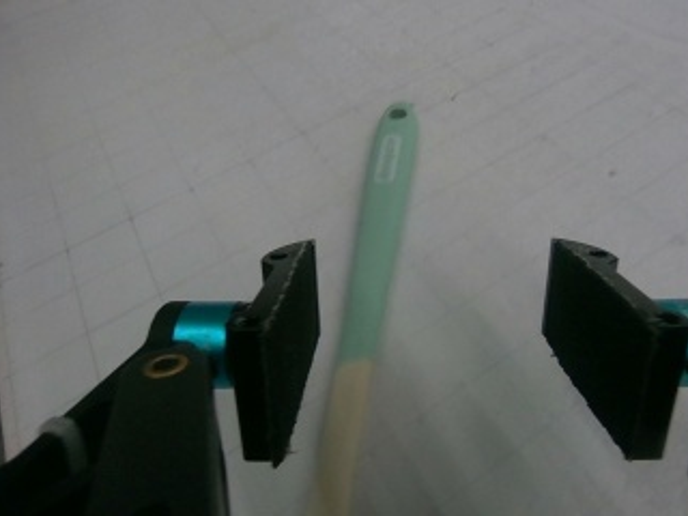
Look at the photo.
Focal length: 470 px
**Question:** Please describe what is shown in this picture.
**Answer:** A long, thin object with a green upper part and a beige lower part lies on a pale surface marked with faint lines, between the two black jaws of a gripper.

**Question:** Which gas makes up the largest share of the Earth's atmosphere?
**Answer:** Nitrogen

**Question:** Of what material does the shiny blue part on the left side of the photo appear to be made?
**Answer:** Metal

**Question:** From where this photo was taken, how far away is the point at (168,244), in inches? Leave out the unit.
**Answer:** 6.6

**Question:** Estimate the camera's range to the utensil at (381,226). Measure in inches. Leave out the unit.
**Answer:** 5.9

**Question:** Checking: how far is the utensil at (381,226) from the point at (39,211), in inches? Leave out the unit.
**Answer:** 5.4

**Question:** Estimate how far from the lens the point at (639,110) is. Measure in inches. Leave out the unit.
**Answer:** 6.5

